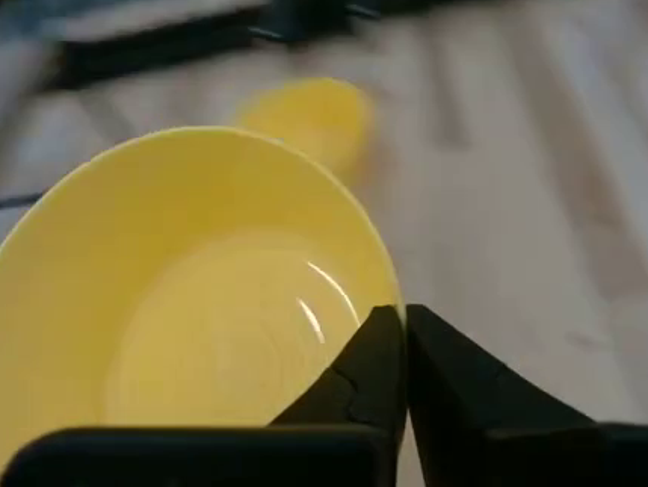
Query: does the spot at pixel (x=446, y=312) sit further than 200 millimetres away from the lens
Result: Yes.
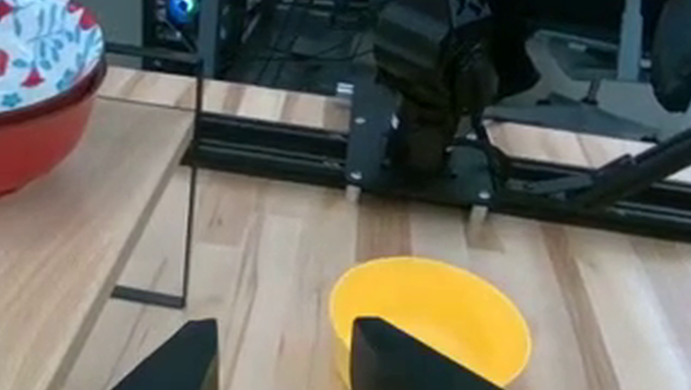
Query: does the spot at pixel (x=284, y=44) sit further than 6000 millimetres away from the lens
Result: No.
